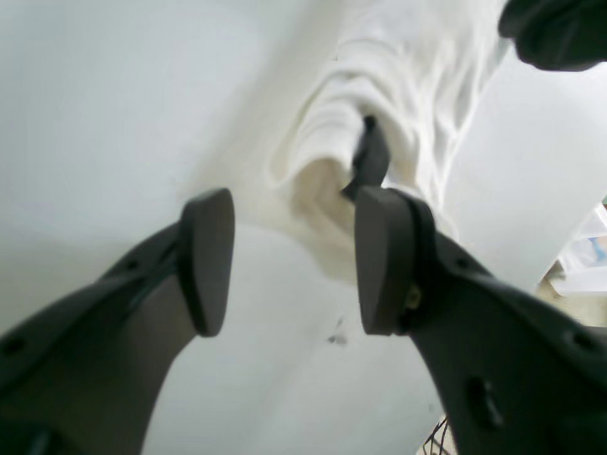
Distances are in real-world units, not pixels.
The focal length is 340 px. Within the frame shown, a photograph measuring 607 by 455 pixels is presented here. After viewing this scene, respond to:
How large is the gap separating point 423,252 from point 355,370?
18.1 centimetres

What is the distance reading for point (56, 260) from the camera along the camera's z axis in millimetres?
198

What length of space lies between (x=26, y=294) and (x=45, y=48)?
5.98 inches

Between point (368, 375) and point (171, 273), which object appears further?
point (368, 375)

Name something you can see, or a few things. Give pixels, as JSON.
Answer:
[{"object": "T-shirt", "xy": [399, 81]}]

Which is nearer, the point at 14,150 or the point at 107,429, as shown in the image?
the point at 107,429

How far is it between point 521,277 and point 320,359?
0.189 metres

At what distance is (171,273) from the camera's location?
8.2cm

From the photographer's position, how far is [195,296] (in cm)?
8.9

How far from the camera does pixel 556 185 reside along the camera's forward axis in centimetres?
31.9

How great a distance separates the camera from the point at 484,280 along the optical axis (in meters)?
0.073

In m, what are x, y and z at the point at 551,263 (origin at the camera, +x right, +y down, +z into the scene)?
(0.219, 0.032, 0.302)

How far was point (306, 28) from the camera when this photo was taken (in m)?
0.263

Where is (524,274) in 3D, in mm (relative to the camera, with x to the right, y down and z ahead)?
(189, 40, 291)

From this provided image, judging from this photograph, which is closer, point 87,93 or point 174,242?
point 174,242

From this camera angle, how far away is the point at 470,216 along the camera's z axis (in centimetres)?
28.5

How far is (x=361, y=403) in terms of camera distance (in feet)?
0.774

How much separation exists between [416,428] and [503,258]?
153mm
